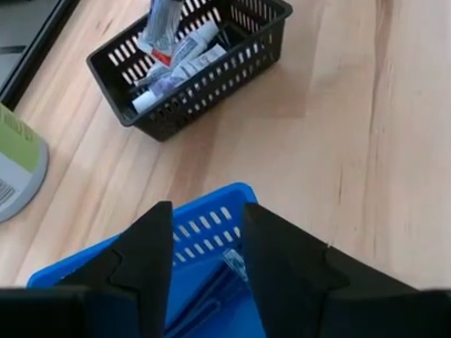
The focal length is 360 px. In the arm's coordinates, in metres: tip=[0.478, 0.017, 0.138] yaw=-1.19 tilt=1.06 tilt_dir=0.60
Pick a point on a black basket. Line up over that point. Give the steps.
Black basket: pixel (250, 12)
Where the gripper would land: (277, 326)
Offset right in the image ≈ 0.026 m, ignoring height (the point only appears left of the landing spot because of the viewpoint)
Offset up in the image ≈ 0.248 m
Image right, in the arm's axes = (cos(yaw), sin(yaw)) = (cos(-1.19), sin(-1.19)) = (0.372, -0.928)
Image up, in the arm's axes = (-sin(yaw), cos(yaw)) = (0.928, 0.372)
Move = offset right × image right + offset up × image up = 0.026 × (0.372, -0.928) + 0.248 × (0.928, 0.372) = (0.240, 0.068) m
New position = tip + move = (0.478, 0.017) + (0.240, 0.068) = (0.718, 0.085) m
Distance to move = √(0.240² + 0.068²) = 0.249 m
Lined up before the move (within 0.02 m)? 0.249 ≥ 0.02, so no
